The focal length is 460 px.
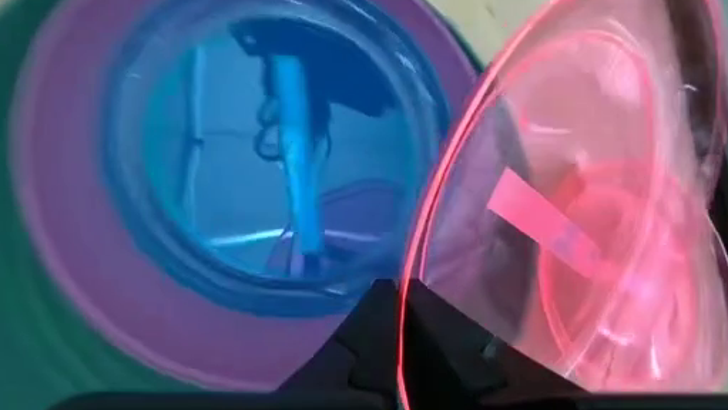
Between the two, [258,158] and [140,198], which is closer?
[140,198]

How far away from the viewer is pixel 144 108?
0.191 m

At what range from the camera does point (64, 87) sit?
0.172 m

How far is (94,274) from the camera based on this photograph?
16.4cm

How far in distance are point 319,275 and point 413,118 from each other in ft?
0.303

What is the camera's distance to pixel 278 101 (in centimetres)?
21.9

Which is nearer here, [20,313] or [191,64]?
[20,313]

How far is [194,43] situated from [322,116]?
0.066m

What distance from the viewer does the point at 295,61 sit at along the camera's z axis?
0.224 metres

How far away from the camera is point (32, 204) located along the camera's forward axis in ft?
0.528

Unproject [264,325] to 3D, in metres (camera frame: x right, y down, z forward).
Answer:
(-0.040, 0.048, 0.183)

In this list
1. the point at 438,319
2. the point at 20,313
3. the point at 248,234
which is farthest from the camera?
the point at 248,234

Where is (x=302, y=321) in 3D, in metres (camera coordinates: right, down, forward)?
(-0.026, 0.048, 0.190)

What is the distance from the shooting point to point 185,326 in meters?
0.170

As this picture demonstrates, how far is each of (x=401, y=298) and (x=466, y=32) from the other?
9.70 inches

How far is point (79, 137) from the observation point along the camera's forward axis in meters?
0.172

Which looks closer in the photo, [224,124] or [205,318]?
[205,318]

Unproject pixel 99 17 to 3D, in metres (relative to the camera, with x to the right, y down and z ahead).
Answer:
(-0.105, -0.074, 0.181)

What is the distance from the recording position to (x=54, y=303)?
0.542 ft

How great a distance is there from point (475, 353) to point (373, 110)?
0.588ft

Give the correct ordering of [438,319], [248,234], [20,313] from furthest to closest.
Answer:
[248,234] > [20,313] > [438,319]

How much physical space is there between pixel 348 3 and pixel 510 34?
132 mm

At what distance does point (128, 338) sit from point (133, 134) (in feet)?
0.267
